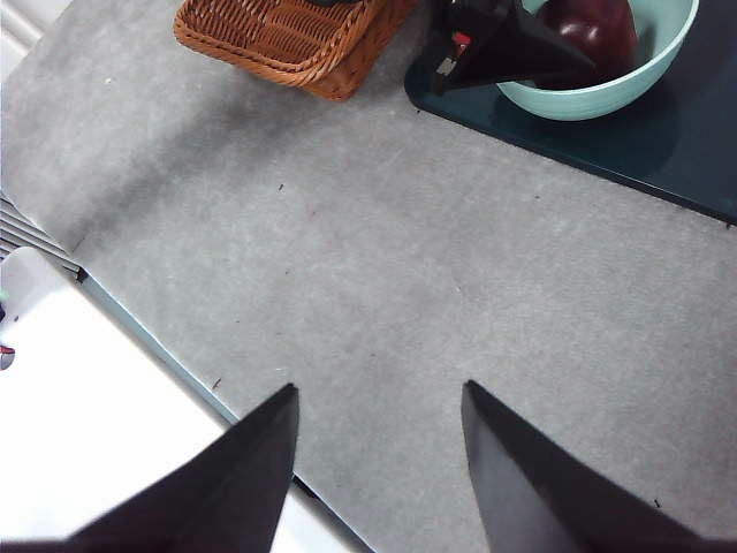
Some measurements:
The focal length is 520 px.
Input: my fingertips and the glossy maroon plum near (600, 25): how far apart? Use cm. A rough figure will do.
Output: The fingertips are 26 centimeters from the glossy maroon plum near (600, 25).
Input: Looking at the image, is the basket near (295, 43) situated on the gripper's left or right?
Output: Left, I think.
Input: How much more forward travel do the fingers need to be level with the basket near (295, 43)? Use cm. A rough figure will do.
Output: Approx. 40 centimeters.
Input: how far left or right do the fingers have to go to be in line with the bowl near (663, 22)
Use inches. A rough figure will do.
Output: Looks like 7 inches right.
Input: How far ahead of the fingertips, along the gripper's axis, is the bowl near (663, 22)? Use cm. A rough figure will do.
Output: Roughly 23 centimeters.
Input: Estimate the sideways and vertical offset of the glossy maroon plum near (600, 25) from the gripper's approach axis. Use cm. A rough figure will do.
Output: The in-plane displacement from the gripper axis to the glossy maroon plum near (600, 25) amounts to 12 centimeters right and 10 centimeters up.
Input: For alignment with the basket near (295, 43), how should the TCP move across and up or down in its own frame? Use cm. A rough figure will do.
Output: The in-plane displacement from the gripper axis to the basket near (295, 43) amounts to 7 centimeters left and 10 centimeters up.
